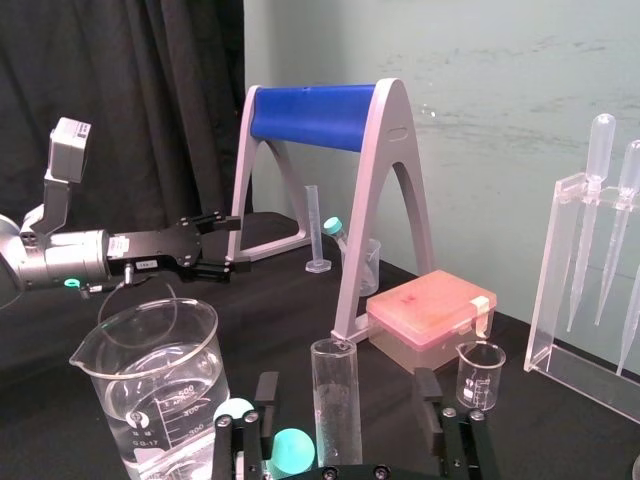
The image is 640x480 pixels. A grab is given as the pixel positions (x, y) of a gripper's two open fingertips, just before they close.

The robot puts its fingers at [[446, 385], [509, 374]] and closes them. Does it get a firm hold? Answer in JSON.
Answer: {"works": true}

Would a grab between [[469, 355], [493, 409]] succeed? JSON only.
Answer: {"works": true}

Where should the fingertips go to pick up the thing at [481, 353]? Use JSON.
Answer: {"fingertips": [[442, 372], [514, 388]]}

